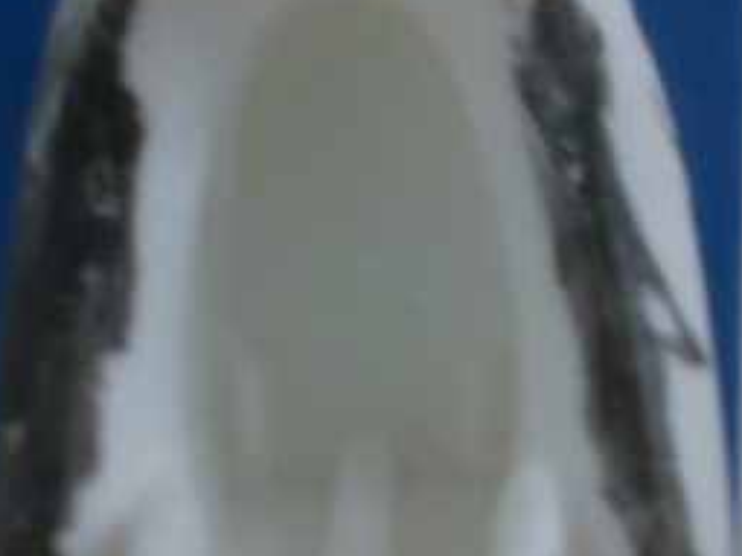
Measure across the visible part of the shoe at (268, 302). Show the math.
Actual span ≈ 7.1 cm
Endpoints: (10, 302), (705, 302)
Apparent span = 705 - 10 = 695 px
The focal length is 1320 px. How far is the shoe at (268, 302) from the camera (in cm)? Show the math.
Distance = focal length · actual span / apparent span = 1320 · 7.1 / 695 = 13.5 cm
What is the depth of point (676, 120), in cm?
13.5
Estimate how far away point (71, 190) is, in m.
0.130
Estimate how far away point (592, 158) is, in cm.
13.4
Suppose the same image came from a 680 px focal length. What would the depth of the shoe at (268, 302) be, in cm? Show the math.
Distance = focal length · actual span / apparent span = 680 · 7.1 / 695 = 6.9 cm
